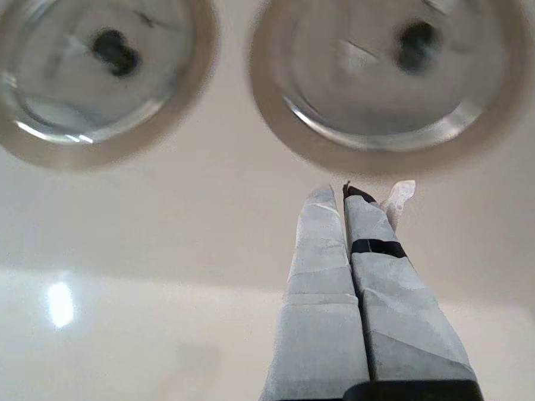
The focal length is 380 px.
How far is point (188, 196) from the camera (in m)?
0.408
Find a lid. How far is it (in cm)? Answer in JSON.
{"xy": [388, 66], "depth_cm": 41.4}
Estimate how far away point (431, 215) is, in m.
0.368
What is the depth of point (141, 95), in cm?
44.9
